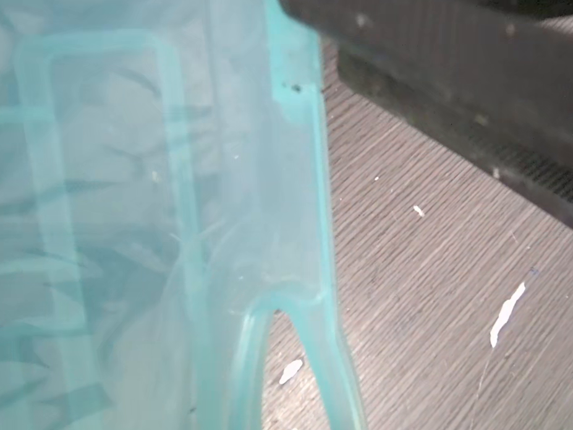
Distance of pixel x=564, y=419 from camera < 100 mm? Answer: No.
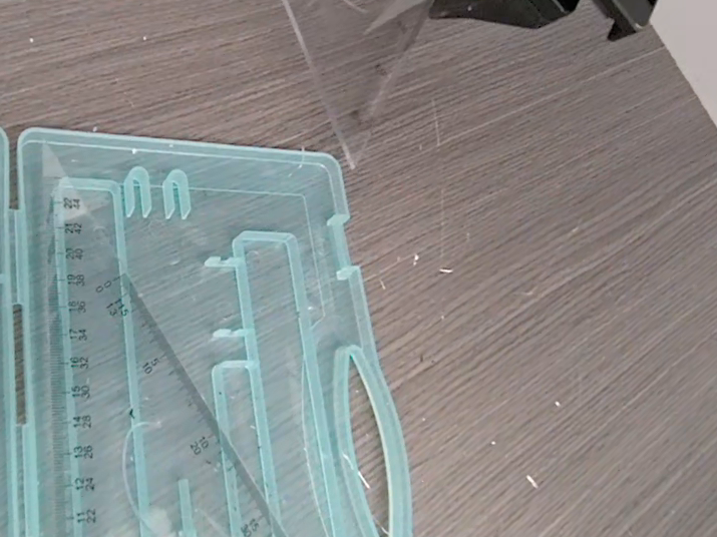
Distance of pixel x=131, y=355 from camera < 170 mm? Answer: No.
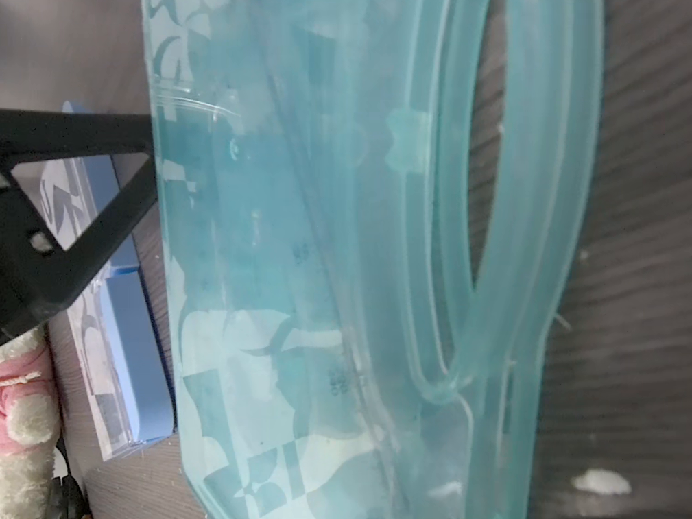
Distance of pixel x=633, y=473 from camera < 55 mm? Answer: No.
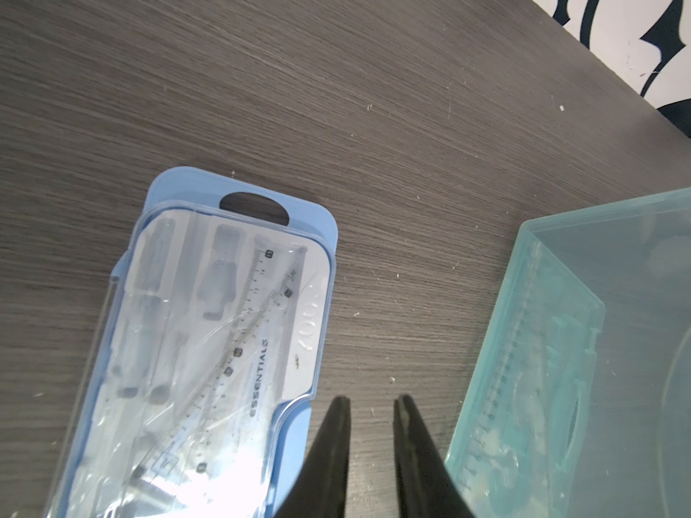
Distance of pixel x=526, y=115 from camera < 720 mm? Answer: Yes.
